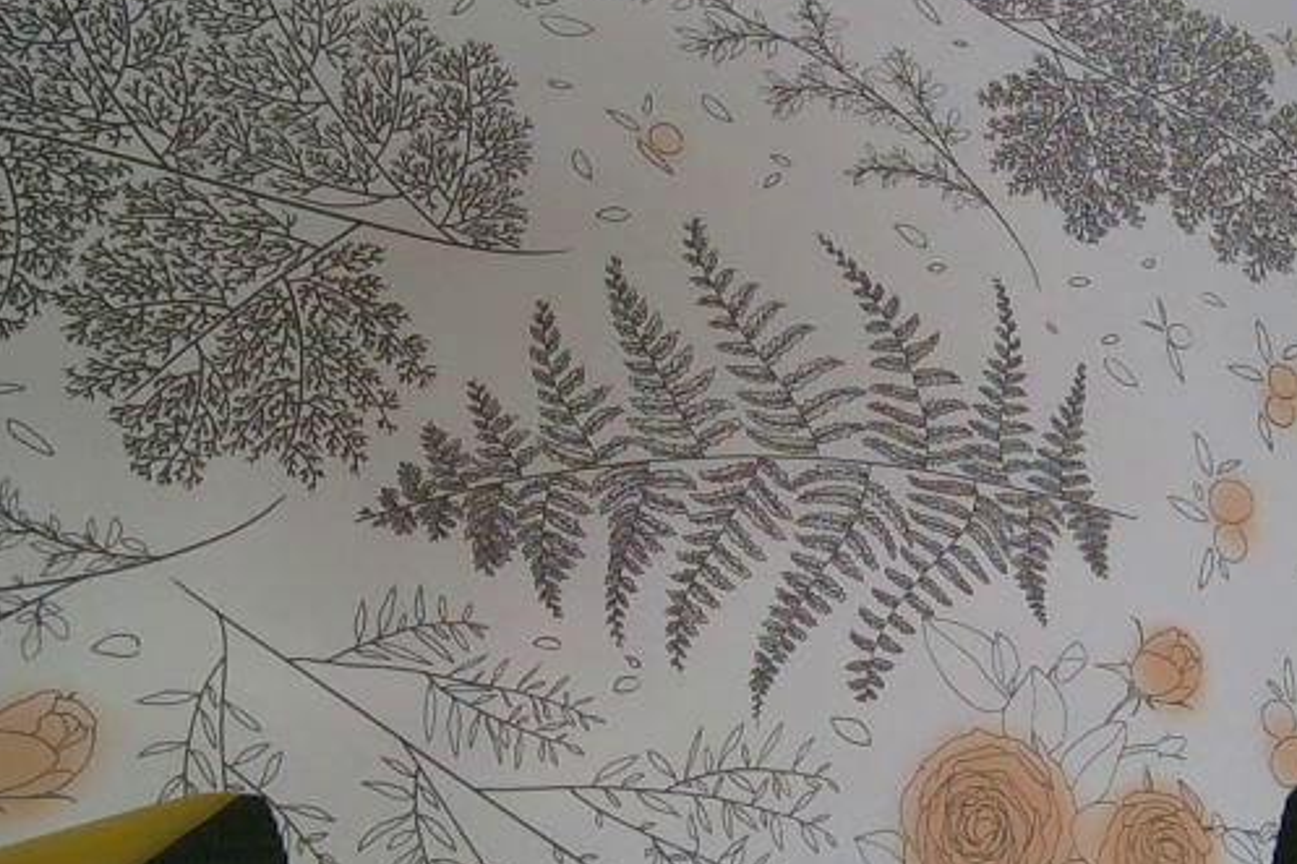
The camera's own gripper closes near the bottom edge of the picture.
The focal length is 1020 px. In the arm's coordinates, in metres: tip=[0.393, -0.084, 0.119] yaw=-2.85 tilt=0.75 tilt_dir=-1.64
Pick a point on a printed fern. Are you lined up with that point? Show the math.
Printed fern: pixel (750, 486)
Spot straight below the gripper: (602, 774)
Offset right in the image ≈ 0.029 m
Offset up in the image ≈ 0.056 m
Image right, in the arm's axes = (cos(yaw), sin(yaw)) = (cos(-2.85), sin(-2.85)) = (-0.958, -0.287)
Image up, in the arm's axes = (-sin(yaw), cos(yaw)) = (0.287, -0.958)
Move = offset right · image right + offset up · image up = 0.029 · (-0.958, -0.287) + 0.056 · (0.287, -0.958) = (-0.012, -0.062) m
Goal = tip + move = (0.393, -0.084) + (-0.012, -0.062) = (0.381, -0.146) m
Distance to move = √((-0.012)² + (-0.062)²) = 0.063 m
Lined up (within 0.02 m)? 0.063 ≥ 0.02, so no
